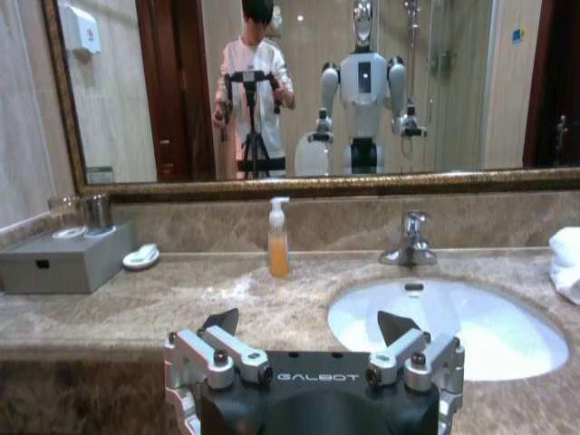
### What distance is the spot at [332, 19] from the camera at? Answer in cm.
296 cm

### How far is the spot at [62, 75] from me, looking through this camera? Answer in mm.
962 mm

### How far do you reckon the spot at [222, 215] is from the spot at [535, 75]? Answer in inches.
83 in

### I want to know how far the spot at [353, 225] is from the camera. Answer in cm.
89 cm

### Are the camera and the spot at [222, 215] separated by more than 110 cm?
No

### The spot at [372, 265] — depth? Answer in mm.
833 mm

